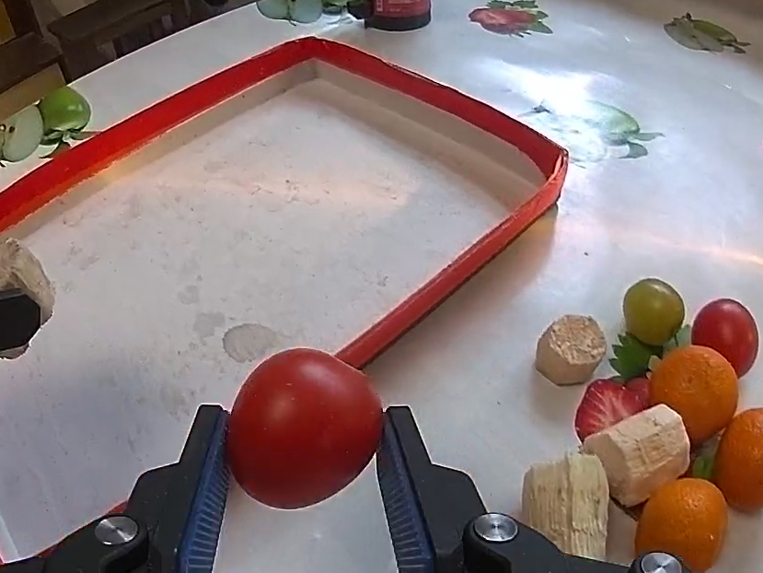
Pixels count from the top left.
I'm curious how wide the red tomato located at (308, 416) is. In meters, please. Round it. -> Probably around 0.03 m.
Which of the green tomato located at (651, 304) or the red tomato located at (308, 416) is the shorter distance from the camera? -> The closer one is the red tomato.
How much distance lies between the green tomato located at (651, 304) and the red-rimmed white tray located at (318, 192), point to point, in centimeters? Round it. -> Straight line: 17 cm.
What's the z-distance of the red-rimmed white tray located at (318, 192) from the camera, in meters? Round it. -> 0.29 m or so.
